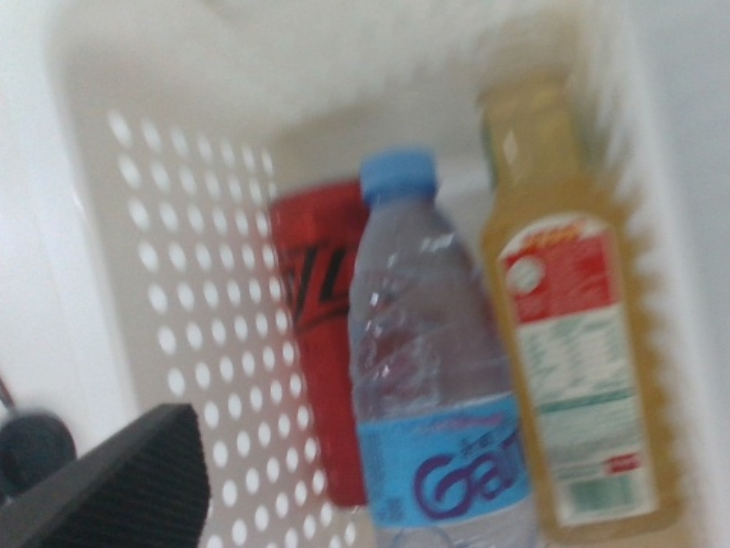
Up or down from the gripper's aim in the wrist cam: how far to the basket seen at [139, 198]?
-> up: 0.8 cm
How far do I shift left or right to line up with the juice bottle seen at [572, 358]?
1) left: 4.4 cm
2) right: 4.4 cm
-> 2
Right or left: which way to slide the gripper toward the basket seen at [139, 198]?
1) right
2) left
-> 2
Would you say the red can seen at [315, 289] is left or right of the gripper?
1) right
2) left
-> 2
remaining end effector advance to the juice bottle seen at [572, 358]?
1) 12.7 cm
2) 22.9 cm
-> 1
